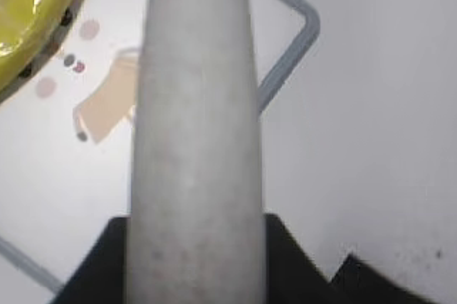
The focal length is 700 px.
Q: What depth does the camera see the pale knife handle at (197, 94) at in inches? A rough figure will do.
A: 4 inches.
